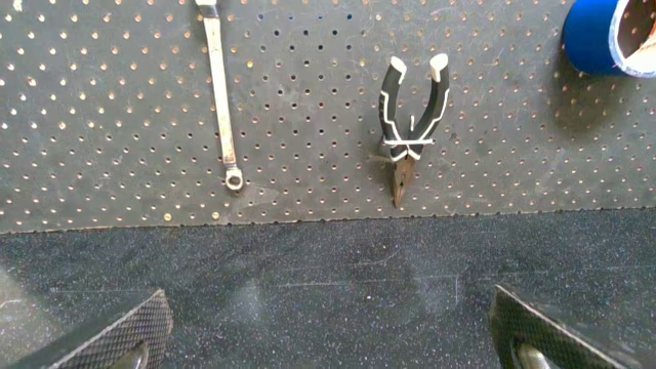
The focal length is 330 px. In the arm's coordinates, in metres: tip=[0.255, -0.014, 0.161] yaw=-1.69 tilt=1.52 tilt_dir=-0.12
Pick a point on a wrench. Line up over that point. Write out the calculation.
Wrench: at (218, 92)
Spot straight below the gripper: below the picture
Gap right in the picture ≈ -0.107 m
Gap up in the picture ≈ 0.232 m
Picture right, in the arm's axes = (cos(yaw), sin(yaw)) = (cos(-1.69), sin(-1.69)) = (-0.119, -0.993)
Picture up, in the arm's axes = (-sin(yaw), cos(yaw)) = (0.993, -0.119)
Move = gap right × picture right + gap up × picture up = -0.107 × (-0.119, -0.993) + 0.232 × (0.993, -0.119) = (0.243, 0.079) m
New position = tip + move = (0.255, -0.014) + (0.243, 0.079) = (0.498, 0.065) m
Distance to move = √(0.243² + 0.079²) = 0.256 m
Lined up already (within 0.02 m)? 0.256 ≥ 0.02, so no
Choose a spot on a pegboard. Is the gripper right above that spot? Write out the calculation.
Pegboard: at (123, 154)
Spot straight below the gripper: below the picture
Gap right in the picture ≈ -0.211 m
Gap up in the picture ≈ 0.224 m
Picture right, in the arm's axes = (cos(yaw), sin(yaw)) = (cos(-1.69), sin(-1.69)) = (-0.119, -0.993)
Picture up, in the arm's axes = (-sin(yaw), cos(yaw)) = (0.993, -0.119)
Move = gap right × picture right + gap up × picture up = -0.211 × (-0.119, -0.993) + 0.224 × (0.993, -0.119) = (0.248, 0.183) m
New position = tip + move = (0.255, -0.014) + (0.248, 0.183) = (0.503, 0.169) m
Distance to move = √(0.248² + 0.183²) = 0.308 m
Lined up (within 0.02 m)? 0.308 ≥ 0.02, so no
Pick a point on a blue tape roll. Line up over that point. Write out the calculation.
Blue tape roll: at (600, 37)
Spot straight below the gripper: below the picture
Gap right in the picture ≈ 0.214 m
Gap up in the picture ≈ 0.244 m
Picture right, in the arm's axes = (cos(yaw), sin(yaw)) = (cos(-1.69), sin(-1.69)) = (-0.119, -0.993)
Picture up, in the arm's axes = (-sin(yaw), cos(yaw)) = (0.993, -0.119)
Move = gap right × picture right + gap up × picture up = 0.214 × (-0.119, -0.993) + 0.244 × (0.993, -0.119) = (0.217, -0.242) m
New position = tip + move = (0.255, -0.014) + (0.217, -0.242) = (0.472, -0.256) m
Distance to move = √(0.217² + (-0.242)²) = 0.325 m
Lined up already (within 0.02 m)? 0.325 ≥ 0.02, so no
